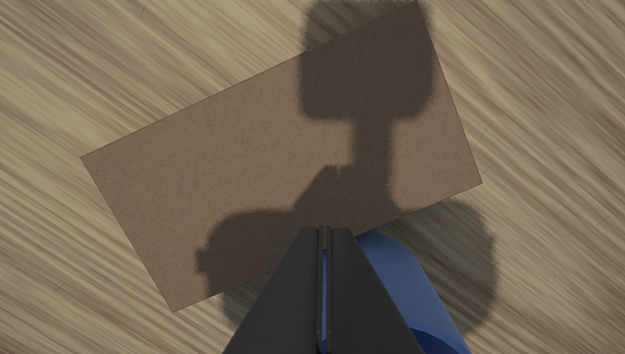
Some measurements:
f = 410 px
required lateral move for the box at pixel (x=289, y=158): Left.
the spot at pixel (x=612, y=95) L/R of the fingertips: Right.
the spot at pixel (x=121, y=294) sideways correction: 0.113 m left.
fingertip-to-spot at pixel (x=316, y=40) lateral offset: 0.005 m left.
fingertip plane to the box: 0.082 m.
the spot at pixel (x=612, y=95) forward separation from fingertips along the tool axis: 0.121 m.
